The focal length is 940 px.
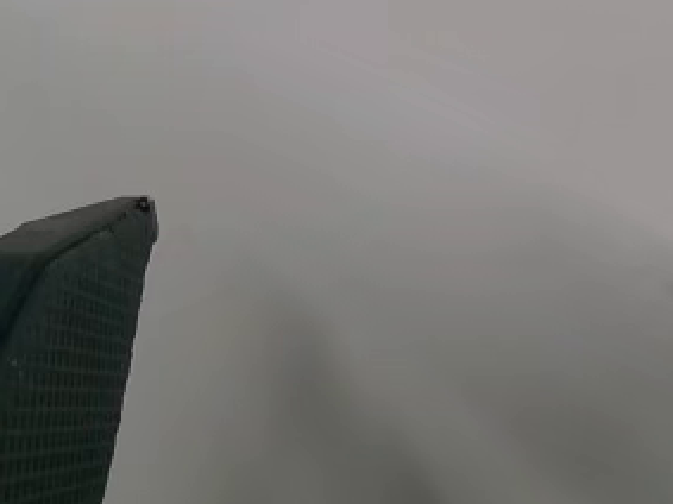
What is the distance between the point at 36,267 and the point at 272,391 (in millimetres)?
70

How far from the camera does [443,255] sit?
0.149 metres

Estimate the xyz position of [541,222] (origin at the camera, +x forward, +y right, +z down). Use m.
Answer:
(0.149, 0.033, -0.005)

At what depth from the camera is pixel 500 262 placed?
5.75 inches

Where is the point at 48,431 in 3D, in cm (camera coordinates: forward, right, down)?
(7.6, -2.2, 1.4)

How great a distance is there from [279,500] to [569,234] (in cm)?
5.9

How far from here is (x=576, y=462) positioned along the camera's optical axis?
124mm

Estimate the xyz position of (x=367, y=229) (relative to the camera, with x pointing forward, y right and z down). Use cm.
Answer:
(15.5, 0.5, -0.4)

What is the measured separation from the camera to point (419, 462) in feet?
0.434

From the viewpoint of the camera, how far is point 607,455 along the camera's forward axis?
0.401 feet

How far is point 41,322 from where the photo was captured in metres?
0.074

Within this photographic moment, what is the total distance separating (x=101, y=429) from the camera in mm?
90

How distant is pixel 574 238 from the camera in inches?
5.70

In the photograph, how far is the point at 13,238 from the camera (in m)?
0.082
